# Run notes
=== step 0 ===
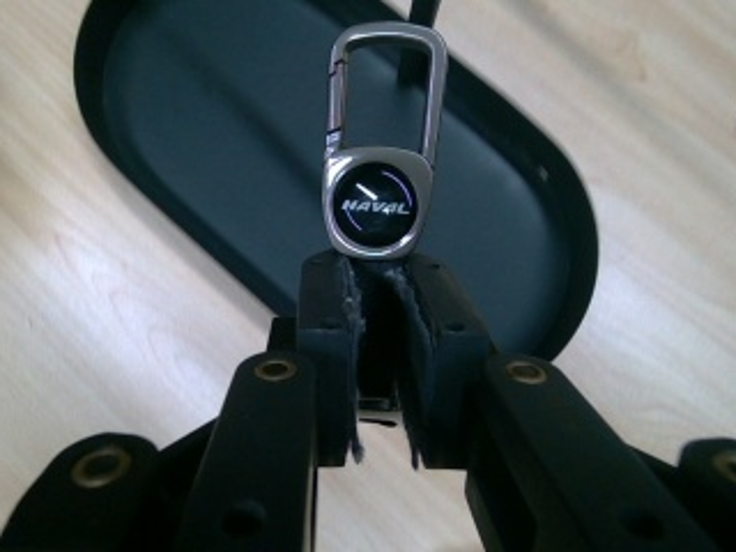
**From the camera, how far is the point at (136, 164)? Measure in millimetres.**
269 mm

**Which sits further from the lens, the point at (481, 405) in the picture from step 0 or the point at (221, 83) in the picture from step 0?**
The point at (221, 83) in the picture from step 0

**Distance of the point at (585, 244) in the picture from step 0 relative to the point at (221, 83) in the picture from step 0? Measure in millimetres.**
211 mm

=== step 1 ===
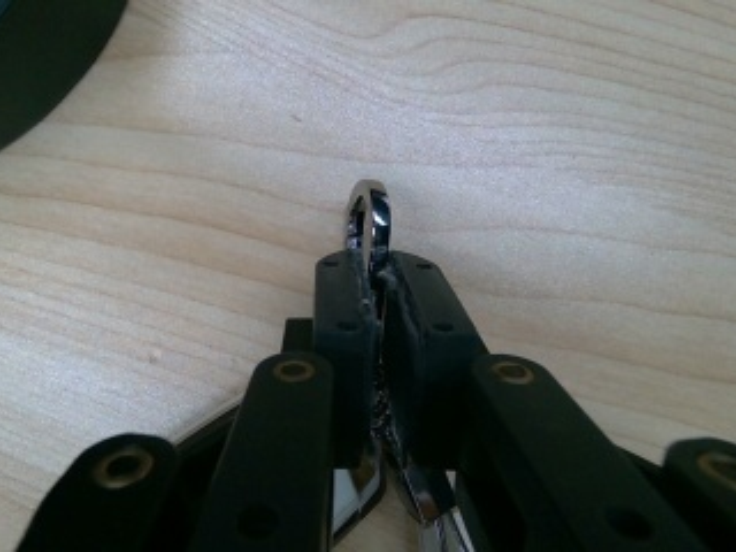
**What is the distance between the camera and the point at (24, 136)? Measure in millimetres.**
118 mm

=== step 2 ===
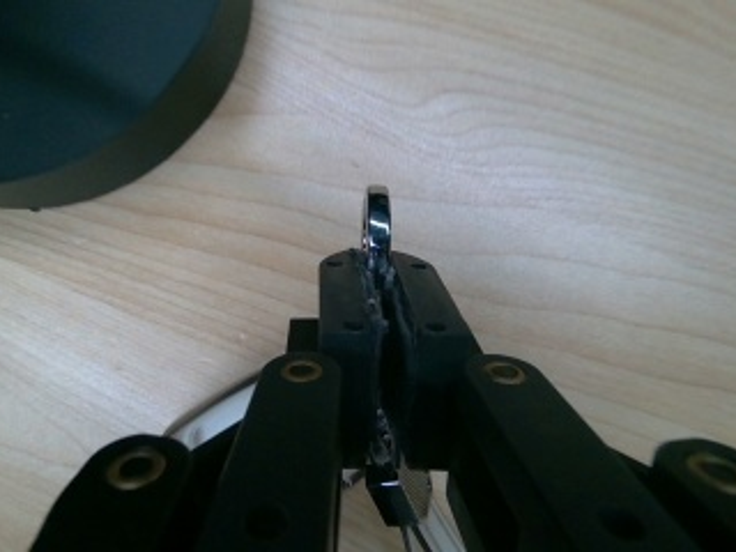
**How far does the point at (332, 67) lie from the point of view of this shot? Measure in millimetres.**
169 mm

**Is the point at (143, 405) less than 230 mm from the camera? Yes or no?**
Yes

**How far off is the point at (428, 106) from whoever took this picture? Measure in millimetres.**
168 mm

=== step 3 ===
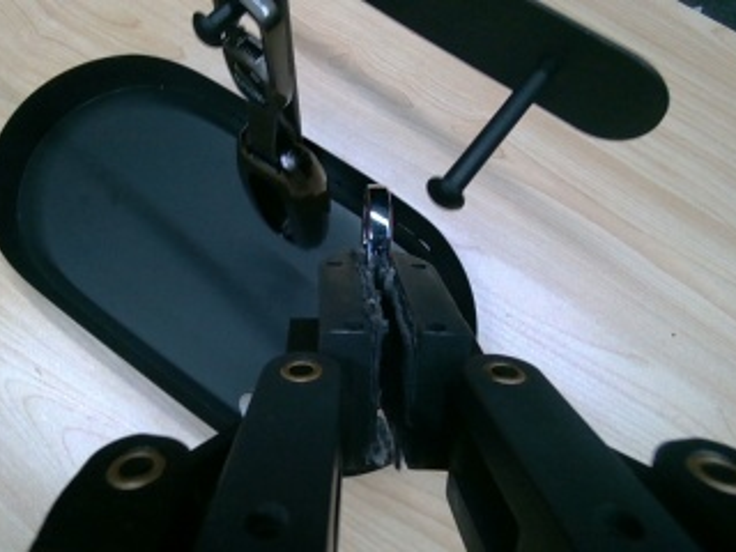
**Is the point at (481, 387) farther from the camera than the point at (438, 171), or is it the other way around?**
The point at (438, 171)

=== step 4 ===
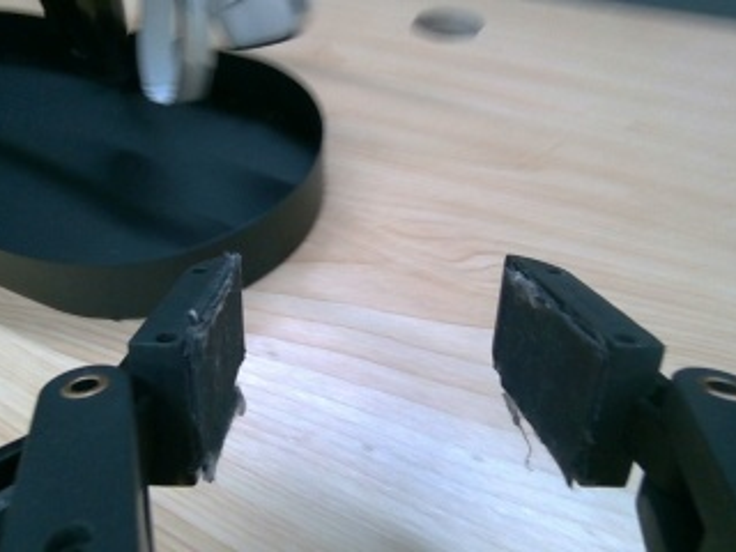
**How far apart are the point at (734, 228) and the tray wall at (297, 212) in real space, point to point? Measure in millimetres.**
190 mm

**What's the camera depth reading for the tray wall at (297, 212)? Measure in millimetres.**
194 mm

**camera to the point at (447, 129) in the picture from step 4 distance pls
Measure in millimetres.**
273 mm

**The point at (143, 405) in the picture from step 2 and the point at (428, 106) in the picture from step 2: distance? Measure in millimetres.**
136 mm

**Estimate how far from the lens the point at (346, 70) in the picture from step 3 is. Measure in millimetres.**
331 mm

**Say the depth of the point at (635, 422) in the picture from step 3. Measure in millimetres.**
285 mm

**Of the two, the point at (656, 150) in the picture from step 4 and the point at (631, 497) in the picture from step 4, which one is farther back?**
The point at (656, 150) in the picture from step 4

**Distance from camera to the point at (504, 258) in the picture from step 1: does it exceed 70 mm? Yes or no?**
Yes

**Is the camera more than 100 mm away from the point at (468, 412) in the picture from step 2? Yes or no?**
No

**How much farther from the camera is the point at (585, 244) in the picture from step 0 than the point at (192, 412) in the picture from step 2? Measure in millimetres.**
98 mm

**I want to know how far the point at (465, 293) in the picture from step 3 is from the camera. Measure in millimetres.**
269 mm

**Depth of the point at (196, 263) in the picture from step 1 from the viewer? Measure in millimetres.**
120 mm

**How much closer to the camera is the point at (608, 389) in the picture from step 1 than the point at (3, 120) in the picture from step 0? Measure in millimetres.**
142 mm

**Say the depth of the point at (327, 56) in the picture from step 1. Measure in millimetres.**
125 mm

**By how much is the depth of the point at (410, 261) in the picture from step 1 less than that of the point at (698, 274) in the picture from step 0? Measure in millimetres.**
182 mm

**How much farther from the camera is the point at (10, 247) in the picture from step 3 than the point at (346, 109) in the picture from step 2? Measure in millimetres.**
106 mm

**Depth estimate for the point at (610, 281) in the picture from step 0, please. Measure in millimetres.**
276 mm

